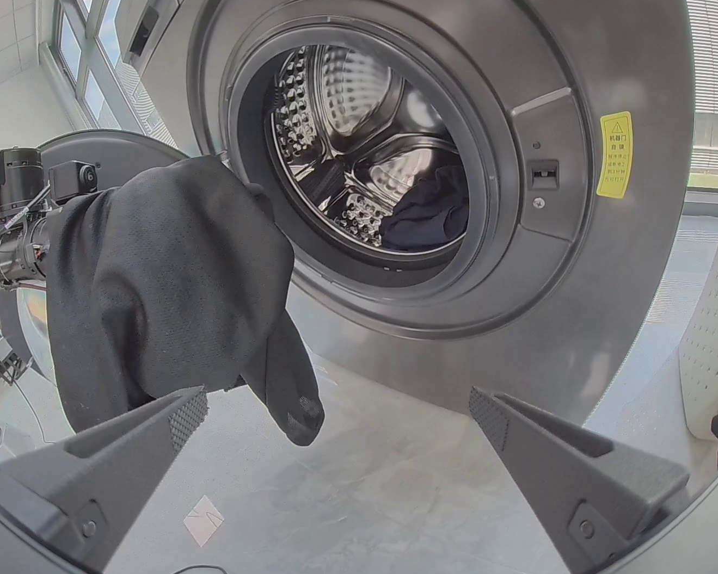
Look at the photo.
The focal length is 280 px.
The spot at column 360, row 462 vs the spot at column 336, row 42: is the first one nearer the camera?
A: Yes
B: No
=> B
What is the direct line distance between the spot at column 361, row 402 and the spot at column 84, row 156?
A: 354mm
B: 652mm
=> B
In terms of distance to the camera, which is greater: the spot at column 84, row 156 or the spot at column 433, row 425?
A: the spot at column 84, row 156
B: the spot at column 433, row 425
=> B
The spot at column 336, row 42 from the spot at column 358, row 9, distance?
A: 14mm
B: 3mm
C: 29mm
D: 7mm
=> C
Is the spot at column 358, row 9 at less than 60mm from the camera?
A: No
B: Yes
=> A
